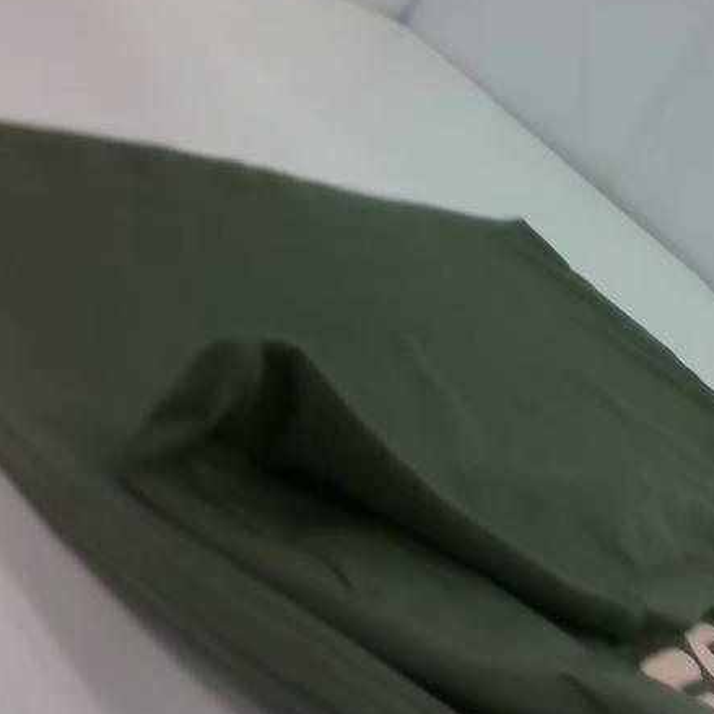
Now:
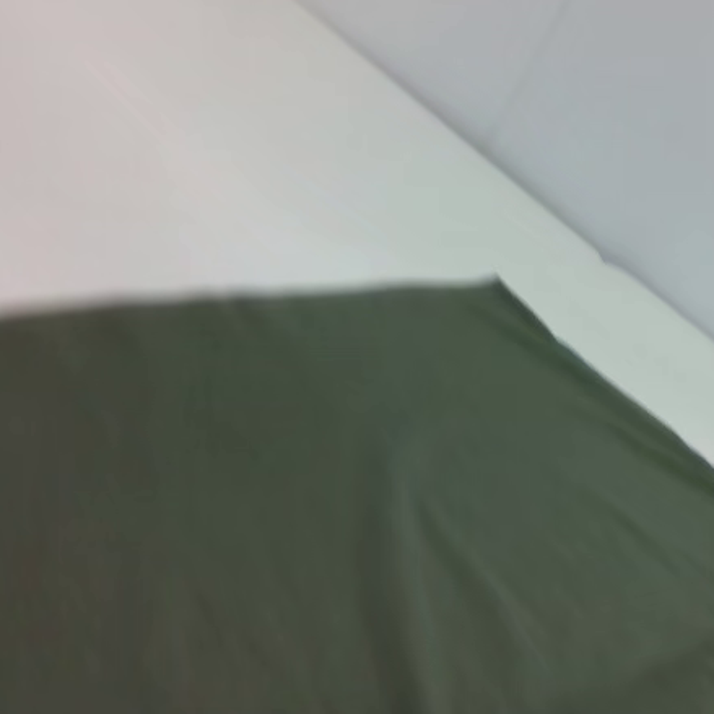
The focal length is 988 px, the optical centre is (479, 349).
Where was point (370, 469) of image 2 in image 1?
[465, 420]
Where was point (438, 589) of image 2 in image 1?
[524, 531]
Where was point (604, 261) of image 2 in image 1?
[713, 292]
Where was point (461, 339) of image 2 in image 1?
[563, 329]
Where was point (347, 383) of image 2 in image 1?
[449, 347]
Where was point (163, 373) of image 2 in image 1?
[279, 309]
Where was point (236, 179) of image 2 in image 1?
[359, 168]
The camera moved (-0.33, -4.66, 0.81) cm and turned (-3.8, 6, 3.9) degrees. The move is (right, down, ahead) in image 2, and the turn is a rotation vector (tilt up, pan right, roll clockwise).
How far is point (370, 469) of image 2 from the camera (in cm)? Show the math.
Same point in image 1: (465, 420)
Lens distortion: small
Corrected for the turn = (465, 420) rotated by (3.8, -6, -3.9) degrees = (364, 359)
Shift in y = 359 - 469 = -110 px
Pixels from centre = 359 - 349 = 10 px
Depth = (focal length · move down - pixels from centre · move ahead) / shift = (988 · (-4.66) - 10 · 0.81) / (-110) = (-4604.08 - 8.1) / (-110) = -4612.18 / (-110) = 41.9 cm
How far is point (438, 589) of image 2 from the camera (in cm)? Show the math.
Same point in image 1: (524, 531)
Lens distortion: small
Corrected for the turn = (524, 531) rotated by (3.8, -6, -3.9) degrees = (430, 464)
Shift in y = 464 - 589 = -125 px
Pixels from centre = 464 - 349 = 115 px
Depth = (focal length · move down - pixels from centre · move ahead) / shift = (988 · (-4.66) - 115 · 0.81) / (-125) = (-4604.08 - 93.15) / (-125) = -4697.23 / (-125) = 37.6 cm
